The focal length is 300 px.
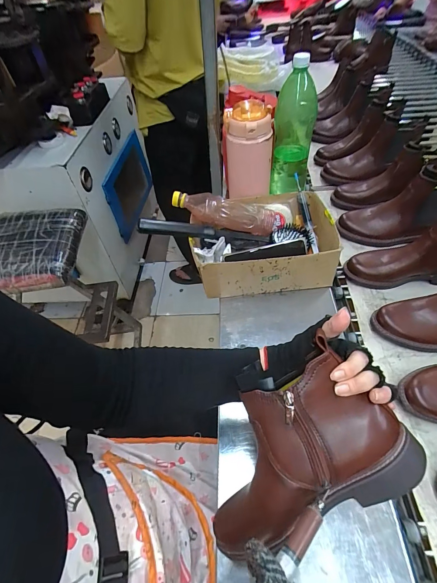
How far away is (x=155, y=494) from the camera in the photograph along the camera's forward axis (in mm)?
357

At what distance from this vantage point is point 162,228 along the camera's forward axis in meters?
0.58

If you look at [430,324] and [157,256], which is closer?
[430,324]

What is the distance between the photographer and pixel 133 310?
1504 mm

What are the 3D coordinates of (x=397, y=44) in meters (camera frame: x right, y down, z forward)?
(0.964, -1.331, 1.599)

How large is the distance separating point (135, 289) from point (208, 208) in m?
1.01

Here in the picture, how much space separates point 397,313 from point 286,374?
1.131ft

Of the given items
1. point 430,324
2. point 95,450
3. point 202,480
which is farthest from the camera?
point 430,324

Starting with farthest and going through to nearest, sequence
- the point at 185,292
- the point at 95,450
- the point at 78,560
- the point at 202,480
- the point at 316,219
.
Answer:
the point at 185,292
the point at 316,219
the point at 202,480
the point at 95,450
the point at 78,560

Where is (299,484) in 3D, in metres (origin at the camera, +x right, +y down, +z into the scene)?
(0.084, 0.199, 0.307)

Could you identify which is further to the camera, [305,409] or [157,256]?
[157,256]

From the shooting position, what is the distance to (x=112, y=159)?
1257 millimetres

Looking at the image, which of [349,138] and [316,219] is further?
[349,138]

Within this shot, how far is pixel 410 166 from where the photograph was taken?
718 millimetres

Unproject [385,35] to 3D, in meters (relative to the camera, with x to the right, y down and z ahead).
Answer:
(0.735, -1.125, 1.304)

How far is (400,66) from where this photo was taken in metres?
1.55

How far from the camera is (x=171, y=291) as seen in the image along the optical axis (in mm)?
1545

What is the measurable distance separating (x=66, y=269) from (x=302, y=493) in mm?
752

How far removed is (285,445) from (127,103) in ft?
5.40

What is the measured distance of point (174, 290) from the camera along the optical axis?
5.125 feet

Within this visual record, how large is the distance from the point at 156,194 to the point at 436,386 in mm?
1492

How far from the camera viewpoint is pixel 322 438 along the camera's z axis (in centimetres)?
29.8

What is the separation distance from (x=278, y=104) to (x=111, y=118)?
0.95 m
